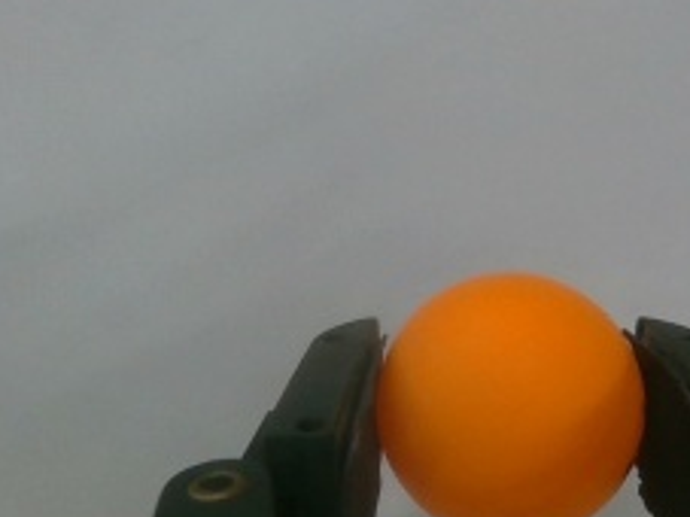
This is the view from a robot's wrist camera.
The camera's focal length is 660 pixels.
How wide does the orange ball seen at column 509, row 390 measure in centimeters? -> roughly 3 cm
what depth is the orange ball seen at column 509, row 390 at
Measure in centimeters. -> 8 cm, roughly.
